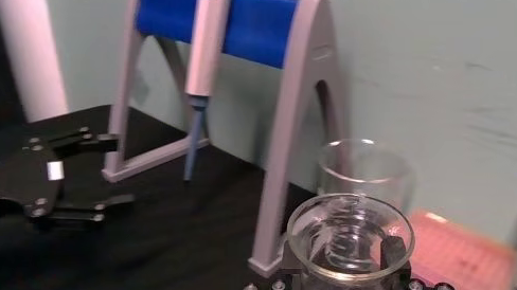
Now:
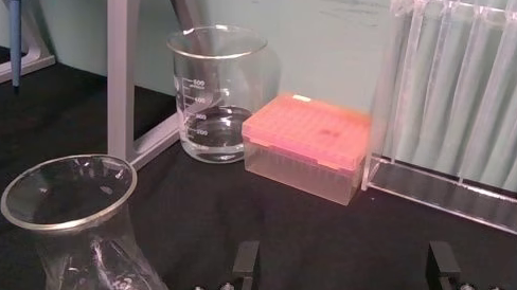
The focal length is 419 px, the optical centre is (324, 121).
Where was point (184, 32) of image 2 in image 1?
[331, 143]
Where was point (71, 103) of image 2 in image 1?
[220, 188]
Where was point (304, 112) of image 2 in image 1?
[439, 235]
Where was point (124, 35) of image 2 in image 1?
[285, 153]
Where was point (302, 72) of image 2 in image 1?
[438, 190]
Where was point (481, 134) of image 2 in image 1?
out of view
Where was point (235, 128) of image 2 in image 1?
hidden
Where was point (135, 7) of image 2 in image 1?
[297, 129]
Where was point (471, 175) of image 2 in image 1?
out of view
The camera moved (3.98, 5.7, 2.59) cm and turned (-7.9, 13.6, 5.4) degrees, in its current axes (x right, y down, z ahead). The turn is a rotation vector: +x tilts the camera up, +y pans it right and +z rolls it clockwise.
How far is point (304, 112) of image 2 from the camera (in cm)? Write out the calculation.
Match in image 1: (439, 235)
Lens distortion: small
With the camera's turn undone = (439, 235) rotated by (7.9, -13.6, -5.4) degrees = (342, 166)
Shift in y = 166 - 112 = 54 px
Pixels from centre = 166 - 121 = 45 px
Depth = (focal length * move down - pixels from centre * move ahead) / shift = (419 * 5.7 - 45 * 2.59) / 54 = (2388.3 - 116.55) / 54 = 2271.75 / 54 = 42.1 cm
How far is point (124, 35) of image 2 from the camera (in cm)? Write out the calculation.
Match in image 1: (285, 153)
Lens distortion: small
With the camera's turn undone = (285, 153) rotated by (7.9, -13.6, -5.4) degrees = (181, 104)
Shift in y = 104 - 35 = 69 px
Pixels from centre = 104 - 121 = -17 px
Depth = (focal length * move down - pixels from centre * move ahead) / shift = (419 * 5.7 - (-17) * 2.59) / 69 = (2388.3 - (-44.03)) / 69 = 2432.33 / 69 = 35.3 cm
